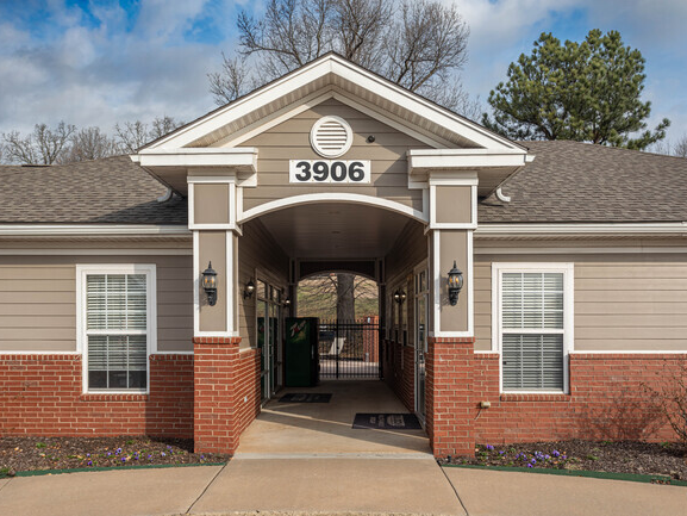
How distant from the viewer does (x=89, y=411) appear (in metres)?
9.23

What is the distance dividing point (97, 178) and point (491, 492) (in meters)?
8.92

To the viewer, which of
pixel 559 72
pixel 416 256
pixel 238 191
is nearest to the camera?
pixel 238 191

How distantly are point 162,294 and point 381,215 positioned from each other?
12.4 feet

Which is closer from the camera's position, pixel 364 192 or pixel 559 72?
pixel 364 192

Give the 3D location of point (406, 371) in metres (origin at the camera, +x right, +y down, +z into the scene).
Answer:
(1.19, 2.14, 12.32)

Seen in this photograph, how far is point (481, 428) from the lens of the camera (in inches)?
356

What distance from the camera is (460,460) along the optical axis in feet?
26.2

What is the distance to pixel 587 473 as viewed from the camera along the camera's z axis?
7510 millimetres

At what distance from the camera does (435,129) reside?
8.36 metres

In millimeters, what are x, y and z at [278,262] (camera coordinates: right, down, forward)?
(-1543, 112, 15290)

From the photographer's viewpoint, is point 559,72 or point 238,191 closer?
point 238,191

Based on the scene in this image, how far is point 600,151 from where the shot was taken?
42.5ft

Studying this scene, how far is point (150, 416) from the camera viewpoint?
9.22 meters

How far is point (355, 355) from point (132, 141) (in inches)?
627

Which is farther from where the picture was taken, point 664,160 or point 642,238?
point 664,160

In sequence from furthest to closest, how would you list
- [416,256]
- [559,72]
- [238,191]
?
[559,72] > [416,256] > [238,191]

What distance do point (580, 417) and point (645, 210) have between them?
3132 mm

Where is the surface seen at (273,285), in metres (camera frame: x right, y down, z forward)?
(-1.57, 0.61, 14.47)

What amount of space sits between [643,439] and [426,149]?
16.4 feet

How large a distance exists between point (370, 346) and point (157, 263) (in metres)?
18.1

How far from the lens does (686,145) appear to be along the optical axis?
1315 inches

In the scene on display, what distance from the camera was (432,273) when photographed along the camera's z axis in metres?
8.34
